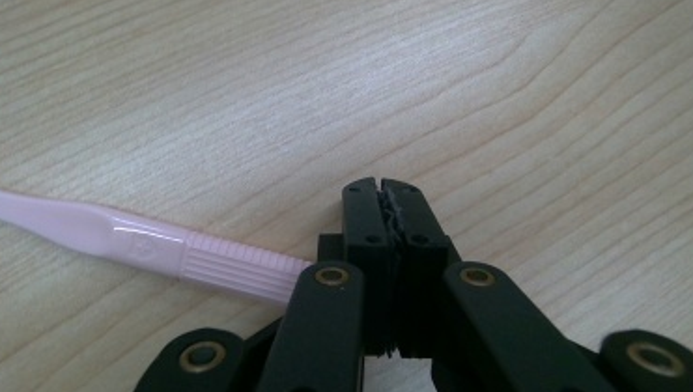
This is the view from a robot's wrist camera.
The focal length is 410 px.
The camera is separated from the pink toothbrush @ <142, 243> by 9.9 centimetres.
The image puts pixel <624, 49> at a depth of 12.4 centimetres.
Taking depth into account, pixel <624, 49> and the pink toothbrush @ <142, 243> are 14.8 centimetres apart.
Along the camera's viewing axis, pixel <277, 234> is 10.5 centimetres out.
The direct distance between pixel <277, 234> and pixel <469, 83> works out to 6.8 centimetres.
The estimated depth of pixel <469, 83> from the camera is 11.6 centimetres.
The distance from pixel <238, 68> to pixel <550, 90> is 8.9 centimetres.
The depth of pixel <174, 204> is 10.1 centimetres.
